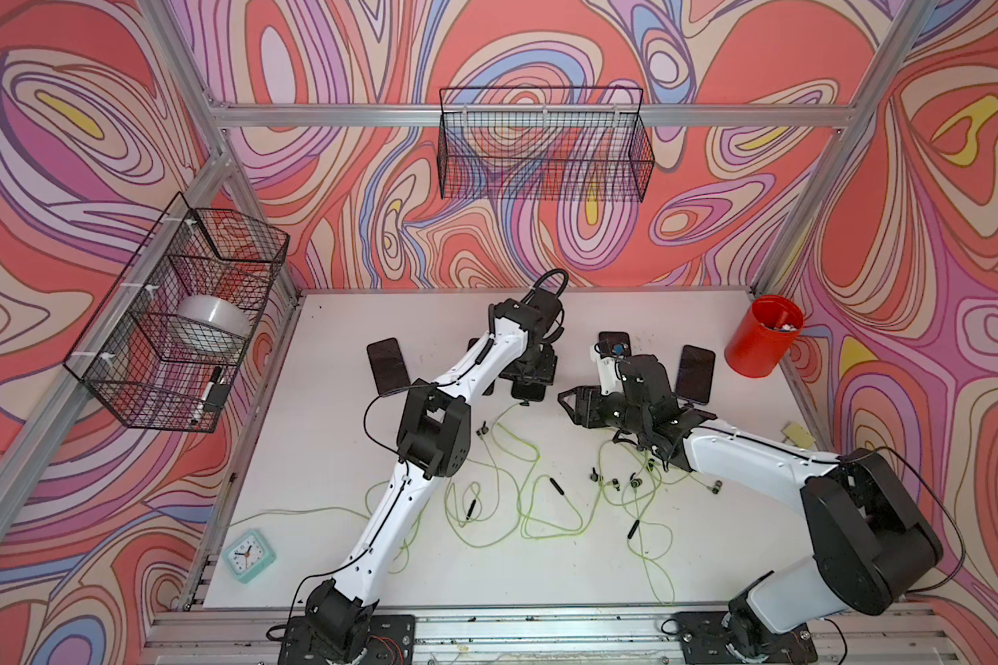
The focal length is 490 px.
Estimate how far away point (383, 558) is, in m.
0.667
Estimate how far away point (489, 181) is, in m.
1.039
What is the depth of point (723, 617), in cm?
76.6
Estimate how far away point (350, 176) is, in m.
1.029
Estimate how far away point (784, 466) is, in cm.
52.0
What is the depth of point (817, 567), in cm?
48.9
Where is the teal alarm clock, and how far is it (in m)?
(250, 554), 0.815 m
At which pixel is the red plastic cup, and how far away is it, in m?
(770, 324), 1.029 m
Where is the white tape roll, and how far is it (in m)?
(202, 318), 0.743 m
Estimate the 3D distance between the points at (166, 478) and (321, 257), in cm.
58.2
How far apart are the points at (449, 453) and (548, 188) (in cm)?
64.5
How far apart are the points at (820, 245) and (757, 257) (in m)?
0.167
